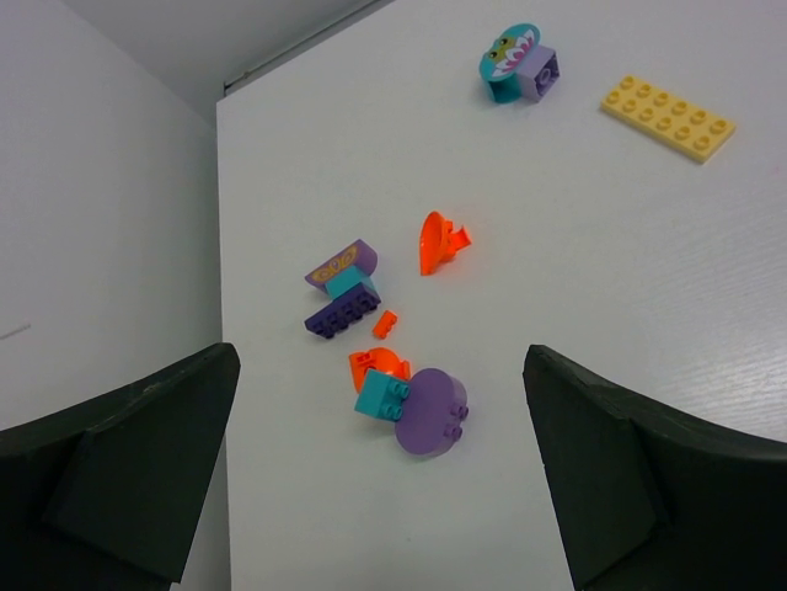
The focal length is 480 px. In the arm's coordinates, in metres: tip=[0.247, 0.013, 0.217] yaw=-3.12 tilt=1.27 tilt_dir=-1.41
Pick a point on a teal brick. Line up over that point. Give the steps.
Teal brick: at (384, 393)
Going straight down, the gripper lands at: (523, 425)
Gap right in the image ≈ -0.083 m
Gap up in the image ≈ 0.020 m
Image right, in the arm's axes = (cos(yaw), sin(yaw)) = (cos(-3.12), sin(-3.12)) = (-1.000, -0.022)
Image up, in the arm's axes = (-sin(yaw), cos(yaw)) = (0.022, -1.000)
Move = gap right × image right + gap up × image up = -0.083 × (-1.000, -0.022) + 0.020 × (0.022, -1.000) = (0.083, -0.018) m
Target = tip + move = (0.247, 0.013) + (0.083, -0.018) = (0.330, -0.005) m
Length of the move = √(0.083² + (-0.018)²) = 0.085 m
Lined up before moving (within 0.02 m)? 0.085 ≥ 0.02, so no
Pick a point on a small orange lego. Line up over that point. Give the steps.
Small orange lego: at (440, 243)
Going straight down, the gripper lands at: (523, 425)
Gap right in the image ≈ -0.053 m
Gap up in the image ≈ 0.152 m
Image right, in the arm's axes = (cos(yaw), sin(yaw)) = (cos(-3.12), sin(-3.12)) = (-1.000, -0.022)
Image up, in the arm's axes = (-sin(yaw), cos(yaw)) = (0.022, -1.000)
Move = gap right × image right + gap up × image up = -0.053 × (-1.000, -0.022) + 0.152 × (0.022, -1.000) = (0.056, -0.151) m
Target = tip + move = (0.247, 0.013) + (0.056, -0.151) = (0.303, -0.138) m
Length of the move = √(0.056² + (-0.151)²) = 0.161 m
Lined up before moving (within 0.02 m)? 0.161 ≥ 0.02, so no
